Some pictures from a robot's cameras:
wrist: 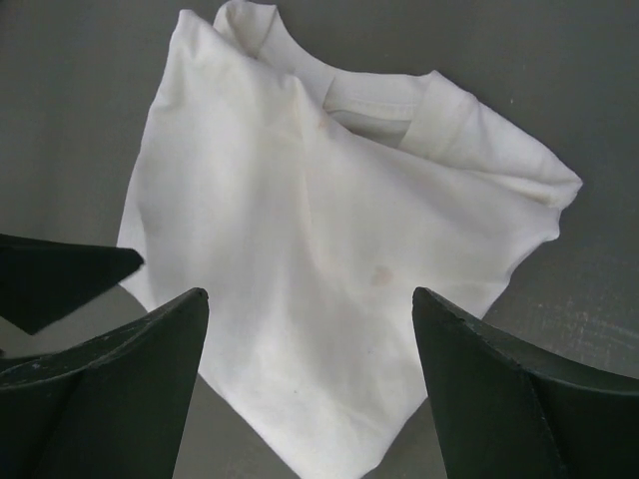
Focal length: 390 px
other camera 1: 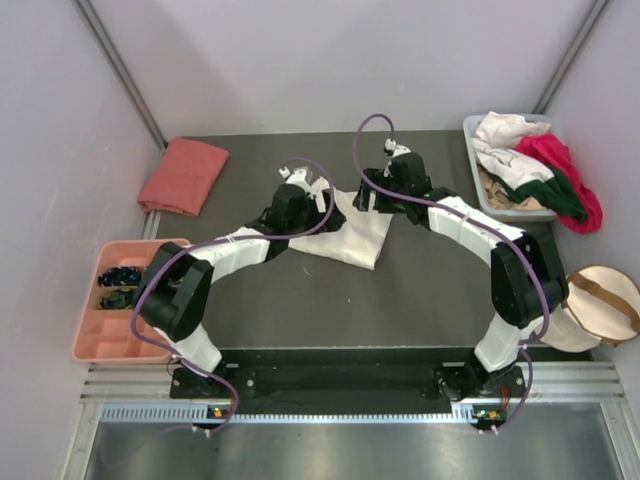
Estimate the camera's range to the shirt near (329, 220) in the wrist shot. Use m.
0.229 m
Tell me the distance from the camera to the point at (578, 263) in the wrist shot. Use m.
0.209 m
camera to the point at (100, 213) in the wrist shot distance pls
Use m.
0.353 m
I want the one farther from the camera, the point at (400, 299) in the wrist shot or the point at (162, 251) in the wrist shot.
the point at (162, 251) in the wrist shot
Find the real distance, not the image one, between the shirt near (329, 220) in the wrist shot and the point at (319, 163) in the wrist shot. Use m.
0.033 m
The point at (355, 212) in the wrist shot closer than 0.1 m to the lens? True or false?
false
